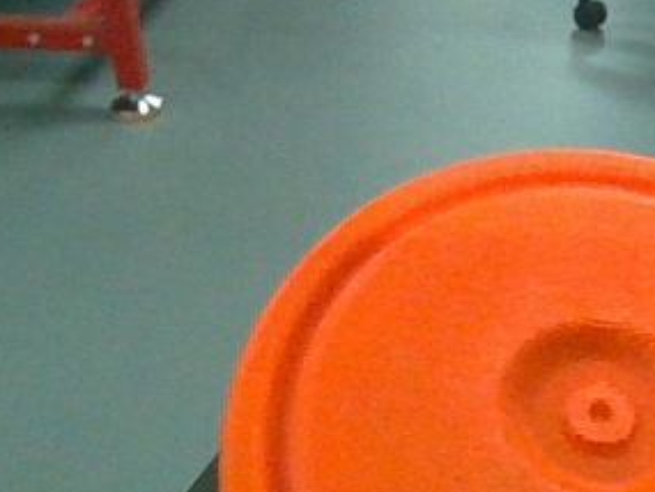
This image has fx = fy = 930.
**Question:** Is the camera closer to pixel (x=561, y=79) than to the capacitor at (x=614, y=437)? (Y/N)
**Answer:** N

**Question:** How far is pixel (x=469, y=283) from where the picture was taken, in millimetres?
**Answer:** Roughly 65mm.

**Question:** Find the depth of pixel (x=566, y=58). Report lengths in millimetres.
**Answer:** Looks like 1647mm.

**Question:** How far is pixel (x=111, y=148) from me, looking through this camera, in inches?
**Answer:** Estimated at 55.4in.

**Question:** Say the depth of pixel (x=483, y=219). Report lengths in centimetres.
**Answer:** 6.7cm, roughly.

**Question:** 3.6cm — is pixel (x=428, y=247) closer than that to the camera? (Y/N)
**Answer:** N

